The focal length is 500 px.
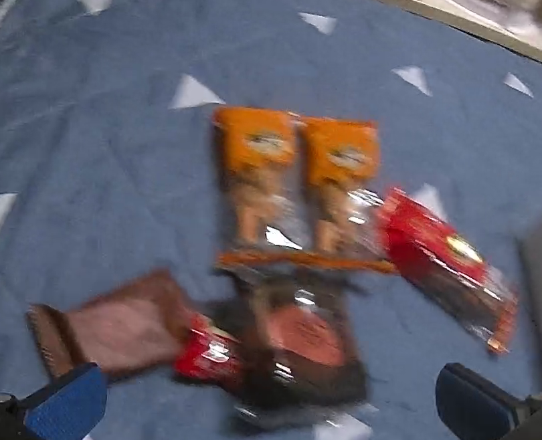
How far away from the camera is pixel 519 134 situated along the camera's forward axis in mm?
474

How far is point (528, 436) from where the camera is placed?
0.08 meters

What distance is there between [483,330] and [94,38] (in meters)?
0.39

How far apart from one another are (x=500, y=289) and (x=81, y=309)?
0.28 meters

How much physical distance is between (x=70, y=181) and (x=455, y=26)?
51.8cm

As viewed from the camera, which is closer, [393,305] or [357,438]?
[357,438]

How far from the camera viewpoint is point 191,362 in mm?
249

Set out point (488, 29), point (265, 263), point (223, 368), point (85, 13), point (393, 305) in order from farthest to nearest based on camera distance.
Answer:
point (488, 29), point (85, 13), point (393, 305), point (265, 263), point (223, 368)

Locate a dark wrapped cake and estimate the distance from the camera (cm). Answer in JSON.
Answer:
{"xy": [306, 352], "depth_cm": 24.8}

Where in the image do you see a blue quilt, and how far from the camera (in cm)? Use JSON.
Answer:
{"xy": [112, 111], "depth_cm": 34.4}

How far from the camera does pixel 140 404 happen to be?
241 millimetres

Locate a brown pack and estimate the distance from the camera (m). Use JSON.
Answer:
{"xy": [118, 325], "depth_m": 0.249}

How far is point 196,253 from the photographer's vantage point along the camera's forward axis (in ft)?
0.99

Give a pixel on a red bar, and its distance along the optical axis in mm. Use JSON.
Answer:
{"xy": [449, 265], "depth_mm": 328}

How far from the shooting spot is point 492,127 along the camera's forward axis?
46.7cm

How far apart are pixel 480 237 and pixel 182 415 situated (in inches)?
10.70

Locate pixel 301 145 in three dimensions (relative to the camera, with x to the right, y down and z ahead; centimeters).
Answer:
(2.2, -5.5, 36.4)

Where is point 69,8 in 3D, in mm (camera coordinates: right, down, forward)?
(-186, -199, 407)

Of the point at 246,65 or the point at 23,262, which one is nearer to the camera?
the point at 23,262

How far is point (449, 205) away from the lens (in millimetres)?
390

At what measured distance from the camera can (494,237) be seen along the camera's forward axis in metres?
0.39
